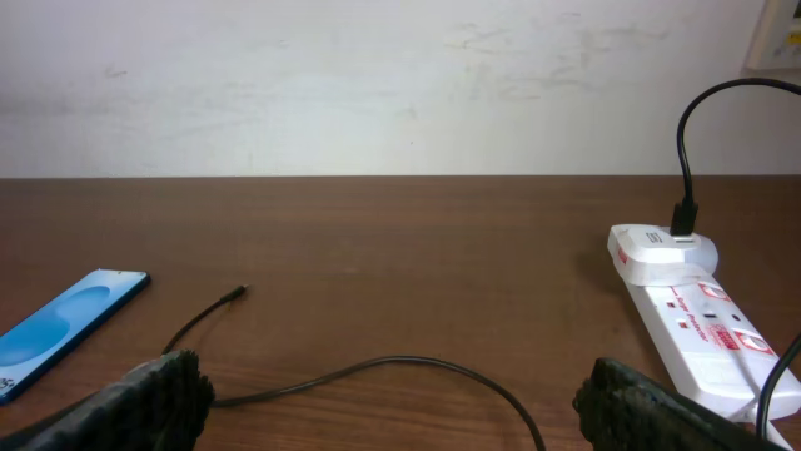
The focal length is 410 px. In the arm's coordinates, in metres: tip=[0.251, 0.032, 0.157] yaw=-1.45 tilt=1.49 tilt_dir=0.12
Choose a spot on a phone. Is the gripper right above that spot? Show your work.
Phone: at (48, 333)
Spot straight below the gripper: below the picture
Offset right in the picture: about -0.327 m
Offset up in the picture: about 0.200 m
Picture right, in the arm's axes = (cos(yaw), sin(yaw)) = (cos(-1.45), sin(-1.45)) = (0.121, -0.993)
Picture up, in the arm's axes = (-sin(yaw), cos(yaw)) = (0.993, 0.121)
Move = offset right * picture right + offset up * picture up = -0.327 * (0.121, -0.993) + 0.200 * (0.993, 0.121) = (0.159, 0.349) m
New position = tip + move = (0.251, 0.032) + (0.159, 0.349) = (0.410, 0.381) m
Length of the move = sqrt(0.159^2 + 0.349^2) = 0.384 m
Lined up (within 0.02 m)? 0.384 >= 0.02, so no
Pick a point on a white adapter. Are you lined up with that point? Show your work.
White adapter: at (719, 357)
Spot straight below the gripper: below the picture
Offset right in the picture: about 0.204 m
Offset up in the picture: about 0.125 m
Picture right, in the arm's axes = (cos(yaw), sin(yaw)) = (cos(-1.45), sin(-1.45)) = (0.121, -0.993)
Picture up, in the arm's axes = (-sin(yaw), cos(yaw)) = (0.993, 0.121)
Move = offset right * picture right + offset up * picture up = 0.204 * (0.121, -0.993) + 0.125 * (0.993, 0.121) = (0.149, -0.187) m
New position = tip + move = (0.251, 0.032) + (0.149, -0.187) = (0.400, -0.155) m
Length of the move = sqrt(0.149^2 + (-0.187)^2) = 0.239 m
Lined up (within 0.02 m)? 0.239 >= 0.02, so no
